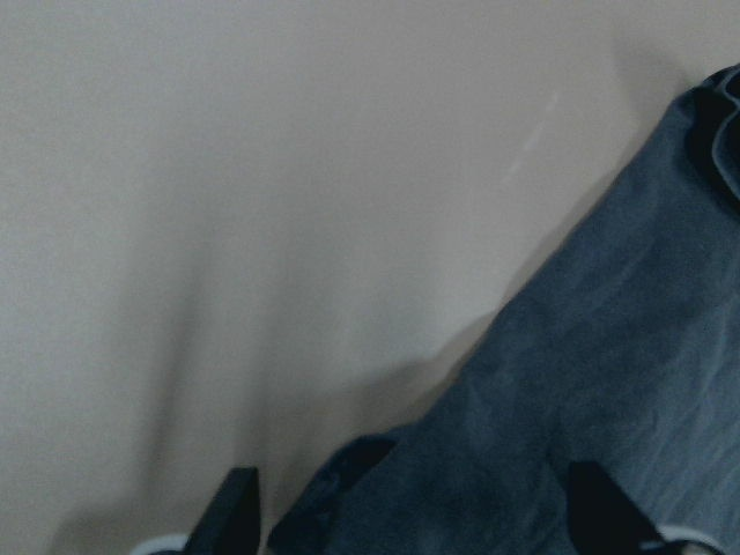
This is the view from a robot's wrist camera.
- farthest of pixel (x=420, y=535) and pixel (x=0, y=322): Pixel (x=420, y=535)
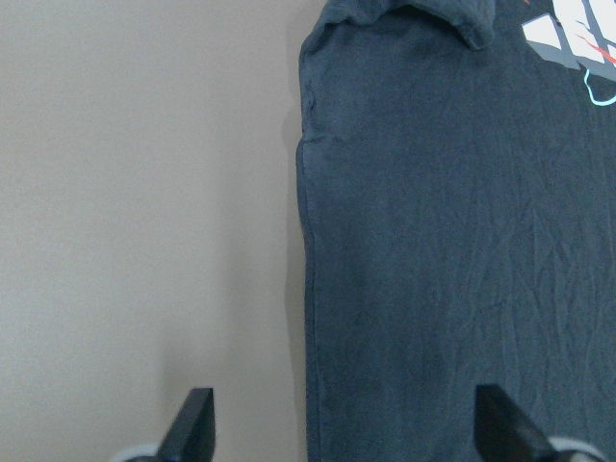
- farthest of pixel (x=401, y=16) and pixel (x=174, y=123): Pixel (x=401, y=16)
